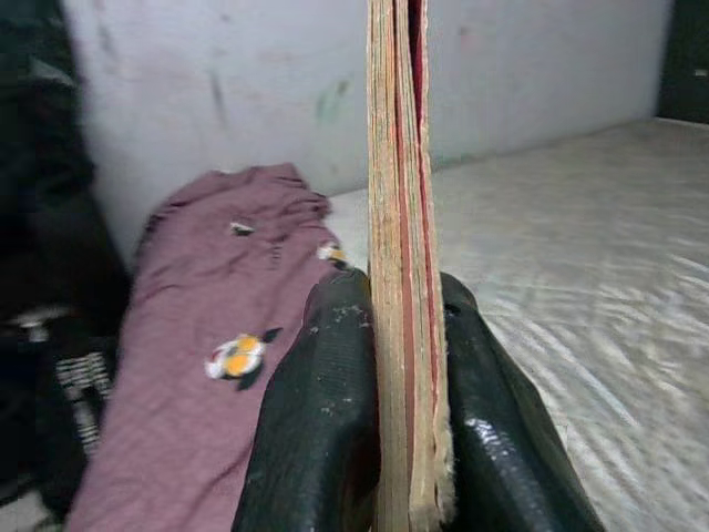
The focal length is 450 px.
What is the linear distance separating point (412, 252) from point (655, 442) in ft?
1.85

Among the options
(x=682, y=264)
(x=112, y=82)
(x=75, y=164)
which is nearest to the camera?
(x=682, y=264)

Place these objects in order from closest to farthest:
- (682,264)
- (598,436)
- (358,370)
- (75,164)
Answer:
1. (358,370)
2. (598,436)
3. (682,264)
4. (75,164)

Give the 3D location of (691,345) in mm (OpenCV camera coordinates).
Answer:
(454, 109, 601)

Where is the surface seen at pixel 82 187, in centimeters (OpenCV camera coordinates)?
(-57.8, -16.2, 95.6)

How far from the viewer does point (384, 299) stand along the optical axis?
0.07 m

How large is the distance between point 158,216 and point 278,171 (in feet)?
1.10

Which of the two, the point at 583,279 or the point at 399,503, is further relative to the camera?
the point at 583,279

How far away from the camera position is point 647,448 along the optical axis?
48.4 cm

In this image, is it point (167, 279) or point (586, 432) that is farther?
point (167, 279)

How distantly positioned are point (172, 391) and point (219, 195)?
2.073 feet

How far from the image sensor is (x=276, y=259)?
0.96m

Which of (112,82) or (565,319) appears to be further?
(112,82)

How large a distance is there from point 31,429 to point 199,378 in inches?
24.83

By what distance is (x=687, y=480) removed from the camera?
0.45 meters

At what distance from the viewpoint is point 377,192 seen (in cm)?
8.6

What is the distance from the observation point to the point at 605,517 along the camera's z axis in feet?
1.41

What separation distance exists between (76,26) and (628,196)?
4.357ft

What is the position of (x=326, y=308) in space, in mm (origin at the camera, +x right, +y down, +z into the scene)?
(-5, 8, 77)

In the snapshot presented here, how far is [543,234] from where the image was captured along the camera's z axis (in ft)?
3.05

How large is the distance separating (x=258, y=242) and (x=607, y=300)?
70.2cm

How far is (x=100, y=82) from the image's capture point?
1.10 meters

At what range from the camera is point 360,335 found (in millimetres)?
69
